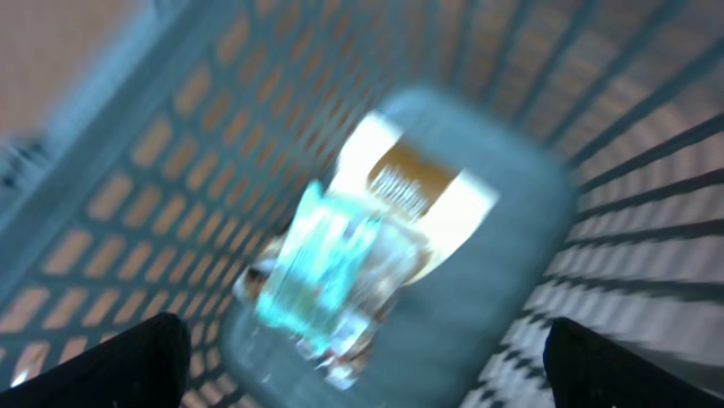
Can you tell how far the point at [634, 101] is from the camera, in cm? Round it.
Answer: 25 cm.
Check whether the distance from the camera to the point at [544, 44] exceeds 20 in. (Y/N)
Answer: N.
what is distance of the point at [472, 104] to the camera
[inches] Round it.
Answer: 15 in.
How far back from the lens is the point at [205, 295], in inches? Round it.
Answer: 12 in.
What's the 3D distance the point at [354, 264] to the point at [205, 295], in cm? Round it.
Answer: 13 cm.
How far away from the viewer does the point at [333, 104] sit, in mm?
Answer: 313 mm.
